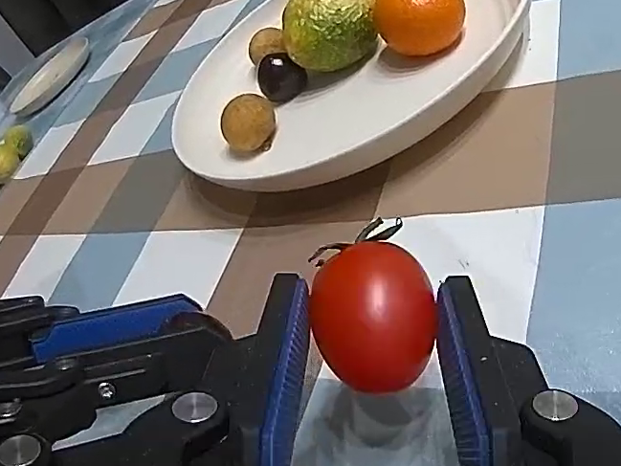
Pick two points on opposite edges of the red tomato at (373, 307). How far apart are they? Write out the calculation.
Actual size ≈ 3.3 cm
Endpoints: (373, 241), (373, 392)
Size in pixels = 392 - 241 = 151 px
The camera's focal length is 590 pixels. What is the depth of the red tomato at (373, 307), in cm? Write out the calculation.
Distance = focal length × actual size / size in pixels = 590 × 3.3 / 151 = 12.9 cm
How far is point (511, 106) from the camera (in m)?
0.23
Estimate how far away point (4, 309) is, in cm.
18.2
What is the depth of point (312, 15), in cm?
27.6
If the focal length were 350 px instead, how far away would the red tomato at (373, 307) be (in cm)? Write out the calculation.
Distance = focal length × actual size / size in pixels = 350 × 3.3 / 151 = 7.6 cm
